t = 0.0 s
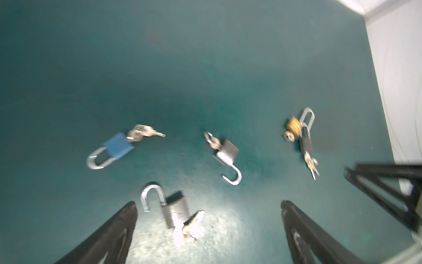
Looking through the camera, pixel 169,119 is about 22 cm away.
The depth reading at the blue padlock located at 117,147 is 18 cm.
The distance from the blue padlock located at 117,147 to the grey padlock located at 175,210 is 11 cm.
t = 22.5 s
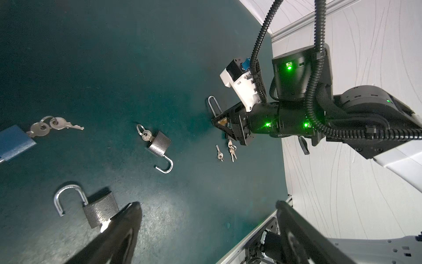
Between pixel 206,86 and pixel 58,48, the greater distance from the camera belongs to pixel 206,86.
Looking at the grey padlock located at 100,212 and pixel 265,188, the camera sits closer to the grey padlock located at 100,212.
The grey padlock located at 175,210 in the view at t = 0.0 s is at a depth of 20 cm.
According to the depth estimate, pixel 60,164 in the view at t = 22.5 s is 17 cm from the camera.
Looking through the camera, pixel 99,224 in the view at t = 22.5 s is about 18 cm away.
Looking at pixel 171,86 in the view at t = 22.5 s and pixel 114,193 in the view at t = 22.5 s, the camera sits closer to pixel 114,193 in the view at t = 22.5 s.
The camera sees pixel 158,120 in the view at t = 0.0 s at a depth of 22 cm.
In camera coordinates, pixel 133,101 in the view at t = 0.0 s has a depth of 21 cm.
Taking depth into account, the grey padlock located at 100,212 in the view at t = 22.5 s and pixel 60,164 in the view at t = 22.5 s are 7 cm apart.
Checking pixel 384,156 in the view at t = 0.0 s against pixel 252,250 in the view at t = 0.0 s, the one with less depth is pixel 252,250 in the view at t = 0.0 s.
